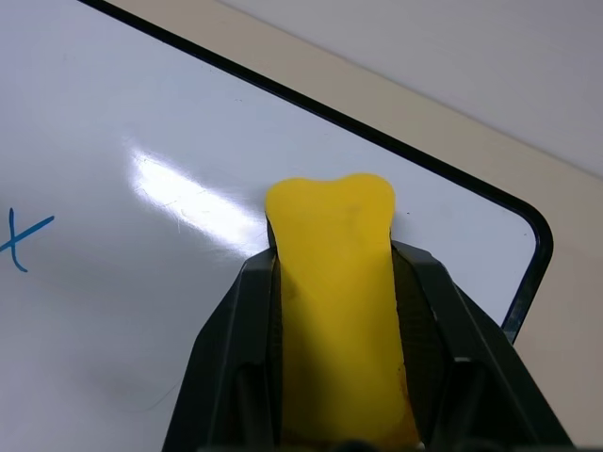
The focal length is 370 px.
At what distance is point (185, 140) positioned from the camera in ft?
0.442

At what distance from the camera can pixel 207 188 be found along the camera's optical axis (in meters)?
0.131

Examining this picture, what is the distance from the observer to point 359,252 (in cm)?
9.7

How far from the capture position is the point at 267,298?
0.074 metres

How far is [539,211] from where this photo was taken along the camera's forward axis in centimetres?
12.4

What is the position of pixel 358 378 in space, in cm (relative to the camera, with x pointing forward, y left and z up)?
(8.4, -1.4, -3.5)

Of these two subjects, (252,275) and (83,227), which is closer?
(252,275)

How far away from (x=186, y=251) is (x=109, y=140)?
0.052 metres

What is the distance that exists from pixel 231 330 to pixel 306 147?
0.269 feet

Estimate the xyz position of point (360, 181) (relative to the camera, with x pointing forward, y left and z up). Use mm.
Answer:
(107, -18, 13)

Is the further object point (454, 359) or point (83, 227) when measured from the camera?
point (83, 227)

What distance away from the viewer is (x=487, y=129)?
14.1 cm

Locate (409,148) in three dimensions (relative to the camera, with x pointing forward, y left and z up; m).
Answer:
(0.134, -0.041, 0.028)

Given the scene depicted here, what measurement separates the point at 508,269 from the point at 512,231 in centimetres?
1.4

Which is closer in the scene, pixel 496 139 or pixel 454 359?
pixel 454 359

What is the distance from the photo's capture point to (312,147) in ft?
0.436

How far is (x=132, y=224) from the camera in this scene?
128 mm

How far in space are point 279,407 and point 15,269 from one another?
4.36 inches

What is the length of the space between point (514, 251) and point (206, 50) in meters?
0.133

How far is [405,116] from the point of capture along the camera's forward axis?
0.464 ft

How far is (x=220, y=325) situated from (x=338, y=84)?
0.363 ft
